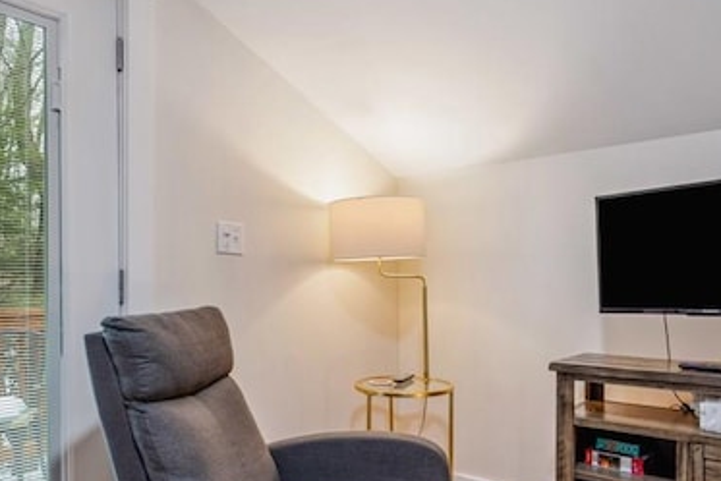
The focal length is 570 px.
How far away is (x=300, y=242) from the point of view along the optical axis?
2499 millimetres

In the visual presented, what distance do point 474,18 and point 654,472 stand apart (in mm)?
1670

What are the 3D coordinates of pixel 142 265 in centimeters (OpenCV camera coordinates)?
(-73, 9, 192)

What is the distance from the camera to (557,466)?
1.94 m

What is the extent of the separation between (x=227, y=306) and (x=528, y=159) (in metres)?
1.45

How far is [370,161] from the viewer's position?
2885mm

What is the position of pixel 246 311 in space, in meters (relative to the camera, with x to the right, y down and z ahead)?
(-0.45, 0.29, 2.25)

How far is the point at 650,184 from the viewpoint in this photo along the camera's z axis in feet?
7.47

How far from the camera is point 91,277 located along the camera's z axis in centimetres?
184

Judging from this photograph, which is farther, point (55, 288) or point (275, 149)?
point (275, 149)

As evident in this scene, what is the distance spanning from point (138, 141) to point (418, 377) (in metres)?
1.60

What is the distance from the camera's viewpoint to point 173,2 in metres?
2.11

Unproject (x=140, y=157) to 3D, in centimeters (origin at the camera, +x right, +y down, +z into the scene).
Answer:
(-73, -27, 194)

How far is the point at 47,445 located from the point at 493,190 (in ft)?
6.70

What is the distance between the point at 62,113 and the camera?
1826 mm

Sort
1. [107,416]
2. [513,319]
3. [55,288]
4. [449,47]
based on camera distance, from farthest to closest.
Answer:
[513,319]
[449,47]
[55,288]
[107,416]

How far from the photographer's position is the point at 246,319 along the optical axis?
2.25m

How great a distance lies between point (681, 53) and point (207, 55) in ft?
5.35

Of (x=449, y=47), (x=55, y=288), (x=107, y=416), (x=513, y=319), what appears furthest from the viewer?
(x=513, y=319)

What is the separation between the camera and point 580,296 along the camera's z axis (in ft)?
7.84

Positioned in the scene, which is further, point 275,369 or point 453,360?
point 453,360

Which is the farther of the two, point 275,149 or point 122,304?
point 275,149

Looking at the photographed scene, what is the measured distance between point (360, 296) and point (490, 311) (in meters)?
0.62
